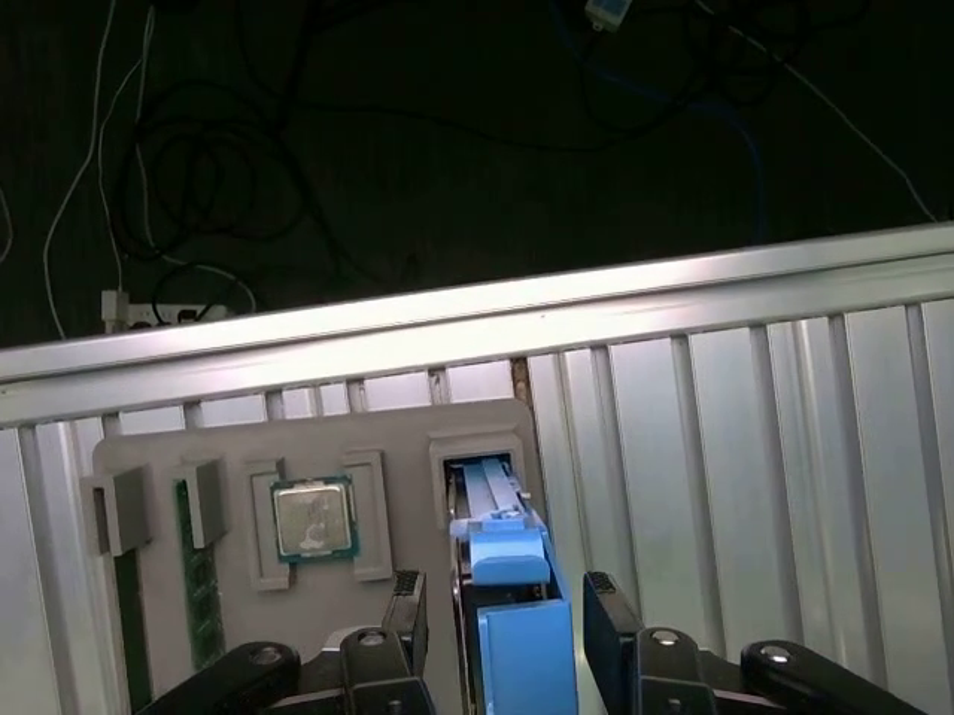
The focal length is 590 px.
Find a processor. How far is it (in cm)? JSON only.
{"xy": [312, 519], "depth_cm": 26.3}
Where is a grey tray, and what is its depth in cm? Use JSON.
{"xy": [386, 432], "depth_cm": 27.6}
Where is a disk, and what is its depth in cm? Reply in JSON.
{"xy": [501, 501], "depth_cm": 17.6}
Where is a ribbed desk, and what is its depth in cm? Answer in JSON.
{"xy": [746, 447], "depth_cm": 29.0}
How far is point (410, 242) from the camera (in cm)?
110.6
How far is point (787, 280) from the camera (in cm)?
28.9
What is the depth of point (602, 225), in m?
1.12
